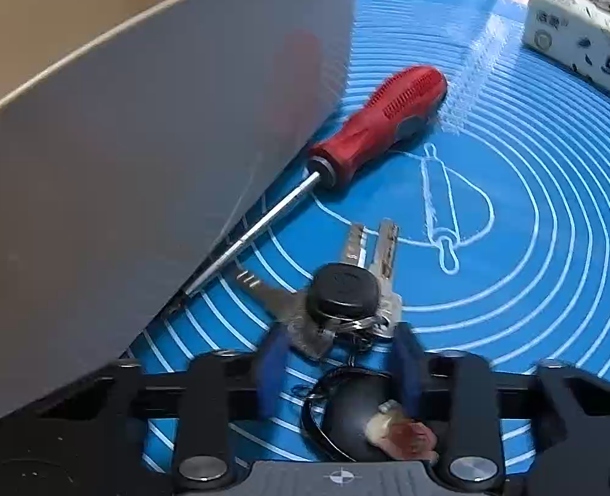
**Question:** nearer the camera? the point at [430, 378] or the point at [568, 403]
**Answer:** The point at [568, 403]

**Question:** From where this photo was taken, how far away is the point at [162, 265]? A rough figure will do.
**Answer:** About 6 inches

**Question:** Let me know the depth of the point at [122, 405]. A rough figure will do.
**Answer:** About 3 inches

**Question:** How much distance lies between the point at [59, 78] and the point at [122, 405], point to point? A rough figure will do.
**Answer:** About 3 inches

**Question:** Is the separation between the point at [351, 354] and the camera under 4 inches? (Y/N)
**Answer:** N

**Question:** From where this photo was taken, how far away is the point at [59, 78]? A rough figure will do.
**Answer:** About 3 inches

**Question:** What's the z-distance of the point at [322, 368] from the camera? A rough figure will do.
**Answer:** About 6 inches

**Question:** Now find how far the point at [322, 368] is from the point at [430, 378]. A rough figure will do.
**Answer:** About 3 inches

